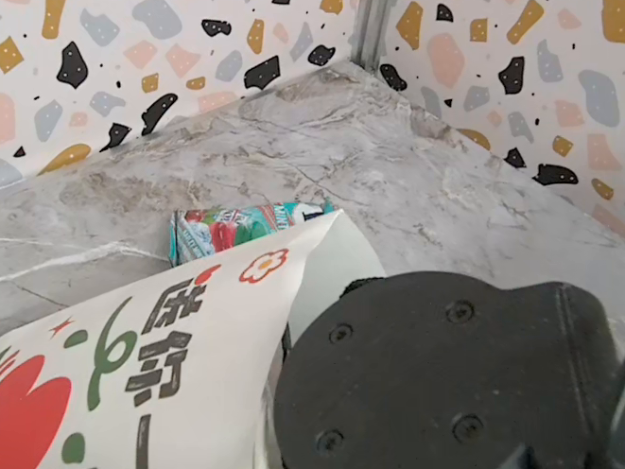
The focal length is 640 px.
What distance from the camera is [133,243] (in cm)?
55.4

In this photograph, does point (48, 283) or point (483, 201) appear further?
point (483, 201)

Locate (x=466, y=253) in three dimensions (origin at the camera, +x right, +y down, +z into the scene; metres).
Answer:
(0.139, 0.019, 0.604)

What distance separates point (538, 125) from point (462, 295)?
0.666 m

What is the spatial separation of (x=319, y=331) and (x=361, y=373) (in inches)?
0.65

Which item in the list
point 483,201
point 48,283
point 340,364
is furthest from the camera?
point 483,201

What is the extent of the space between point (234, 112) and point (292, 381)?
0.605 metres

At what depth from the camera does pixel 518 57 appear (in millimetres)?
744

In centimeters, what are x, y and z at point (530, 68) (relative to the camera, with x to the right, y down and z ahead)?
(23.9, -17.1, 74.0)

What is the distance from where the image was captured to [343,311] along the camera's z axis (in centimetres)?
15.0

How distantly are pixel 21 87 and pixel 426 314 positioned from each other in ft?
1.780

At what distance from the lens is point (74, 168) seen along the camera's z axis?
0.612 metres

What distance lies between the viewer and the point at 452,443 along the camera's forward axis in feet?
0.388

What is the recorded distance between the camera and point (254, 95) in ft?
2.575

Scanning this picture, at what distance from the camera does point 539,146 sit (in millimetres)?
762

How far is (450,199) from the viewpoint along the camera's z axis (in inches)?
25.99

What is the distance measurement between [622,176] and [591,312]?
0.639 metres

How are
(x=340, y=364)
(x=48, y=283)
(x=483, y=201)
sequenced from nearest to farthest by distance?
1. (x=340, y=364)
2. (x=48, y=283)
3. (x=483, y=201)

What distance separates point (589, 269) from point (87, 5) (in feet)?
1.705

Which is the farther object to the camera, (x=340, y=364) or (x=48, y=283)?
(x=48, y=283)

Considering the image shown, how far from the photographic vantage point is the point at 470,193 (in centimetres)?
67.1

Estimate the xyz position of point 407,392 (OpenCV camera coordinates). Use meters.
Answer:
(0.018, 0.030, 0.129)
